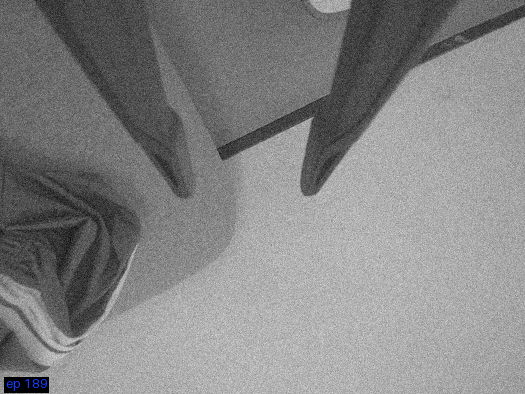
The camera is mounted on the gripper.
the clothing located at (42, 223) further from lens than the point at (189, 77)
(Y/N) N
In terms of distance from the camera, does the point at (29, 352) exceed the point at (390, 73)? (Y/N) Y
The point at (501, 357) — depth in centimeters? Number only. 30.8
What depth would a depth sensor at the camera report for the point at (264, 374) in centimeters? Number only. 36.7
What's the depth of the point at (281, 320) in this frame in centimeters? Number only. 40.7
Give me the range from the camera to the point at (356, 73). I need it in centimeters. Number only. 6.6
